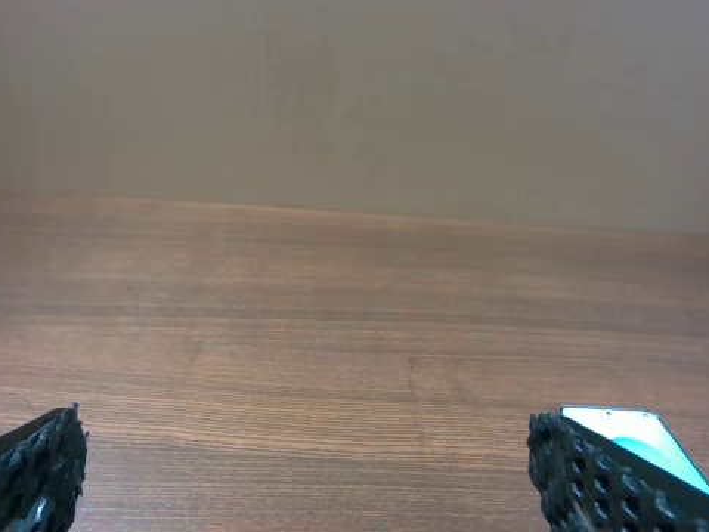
**Question:** Which is farther away in this picture, the spot at pixel x=442, y=460 or the spot at pixel x=300, y=290?
(a) the spot at pixel x=300, y=290
(b) the spot at pixel x=442, y=460
**Answer:** (a)

**Question:** Which is farther away in this picture, the spot at pixel x=383, y=296 or the spot at pixel x=347, y=123?
(a) the spot at pixel x=347, y=123
(b) the spot at pixel x=383, y=296
**Answer:** (a)

**Question:** Which is farther away in this picture, the spot at pixel x=312, y=482 or the spot at pixel x=62, y=176?
(a) the spot at pixel x=312, y=482
(b) the spot at pixel x=62, y=176
**Answer:** (b)

